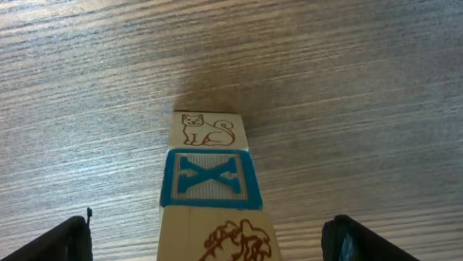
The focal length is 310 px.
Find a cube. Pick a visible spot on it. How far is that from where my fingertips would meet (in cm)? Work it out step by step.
Where the fingertips would meet: pixel (210, 231), depth ≈ 9.5 cm
Cube: pixel (209, 179), depth ≈ 10.2 cm
Ahead = object depth − fingertip depth = 10.2 − 9.5 = 0.7 cm
Right of the fingertips ≈ 0.0 cm
Down from the fingertips ≈ -1.5 cm
Distance = √(ahead² + right² + down²) = √(0.7² + 0.0² + (-1.5)²) = 1.7 cm
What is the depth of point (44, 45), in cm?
12.2
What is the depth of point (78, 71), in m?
0.13
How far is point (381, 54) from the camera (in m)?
0.13
